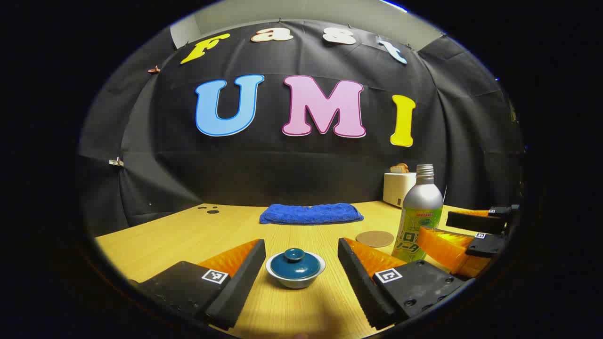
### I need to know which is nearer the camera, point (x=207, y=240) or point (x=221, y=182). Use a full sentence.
Of point (x=207, y=240) and point (x=221, y=182), the lower depth value goes to point (x=207, y=240).

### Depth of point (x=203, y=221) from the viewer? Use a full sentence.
From the lens, point (x=203, y=221) is about 0.435 meters away.

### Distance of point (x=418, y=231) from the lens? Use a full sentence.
In this image, the depth of point (x=418, y=231) is roughly 0.144 meters.

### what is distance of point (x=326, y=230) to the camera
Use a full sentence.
The estimated depth of point (x=326, y=230) from the camera is 0.404 meters.

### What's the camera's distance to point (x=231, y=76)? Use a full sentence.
The distance between the lens and point (x=231, y=76) is 0.515 meters.

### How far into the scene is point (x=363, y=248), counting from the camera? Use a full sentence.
Point (x=363, y=248) lies at roughly 0.114 meters from the camera.

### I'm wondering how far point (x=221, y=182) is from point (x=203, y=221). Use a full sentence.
Between point (x=203, y=221) and point (x=221, y=182), the distance is 0.239 meters.

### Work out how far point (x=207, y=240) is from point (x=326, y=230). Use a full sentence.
The actual distance between point (x=207, y=240) and point (x=326, y=230) is close to 0.331 meters.

